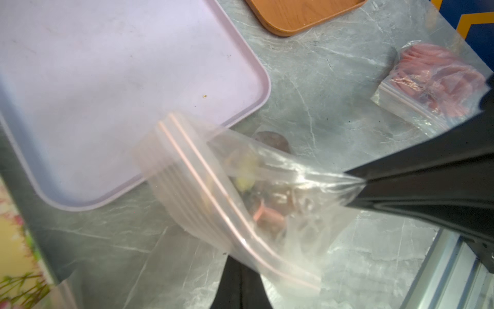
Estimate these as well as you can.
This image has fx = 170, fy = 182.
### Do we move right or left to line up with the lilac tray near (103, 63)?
left

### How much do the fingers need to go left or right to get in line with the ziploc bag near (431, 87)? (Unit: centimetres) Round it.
24 centimetres to the right

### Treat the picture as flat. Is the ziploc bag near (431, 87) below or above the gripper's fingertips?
above

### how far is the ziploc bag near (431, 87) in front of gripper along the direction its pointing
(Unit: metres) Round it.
0.17 metres

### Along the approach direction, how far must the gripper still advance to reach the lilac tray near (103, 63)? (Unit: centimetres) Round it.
12 centimetres

